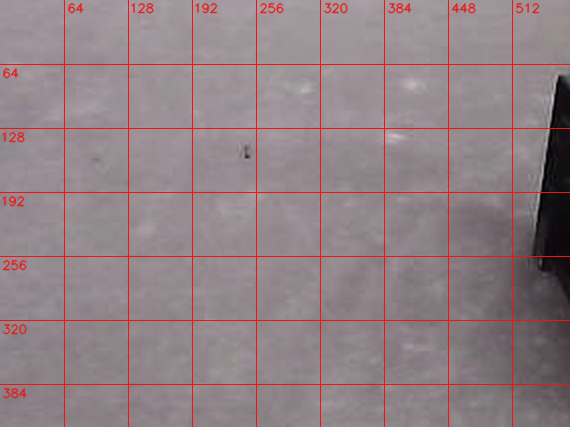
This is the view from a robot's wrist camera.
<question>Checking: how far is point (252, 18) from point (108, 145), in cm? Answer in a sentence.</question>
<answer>The segment joining point (252, 18) and point (108, 145) has a length of 21.1 centimetres.</answer>
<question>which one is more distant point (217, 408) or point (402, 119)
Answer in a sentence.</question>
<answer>For point (217, 408) versus point (402, 119), the deeper object is point (402, 119).</answer>
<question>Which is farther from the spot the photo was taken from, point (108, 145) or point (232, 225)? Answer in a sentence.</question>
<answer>Depth comparison of point (108, 145) and point (232, 225): the farther is point (108, 145).</answer>
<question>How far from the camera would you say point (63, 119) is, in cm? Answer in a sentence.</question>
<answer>Along the camera's viewing axis, point (63, 119) is 51.8 centimetres out.</answer>
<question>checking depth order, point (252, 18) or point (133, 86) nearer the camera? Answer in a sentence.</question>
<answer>Of point (252, 18) and point (133, 86), nearest the camera position is point (133, 86).</answer>
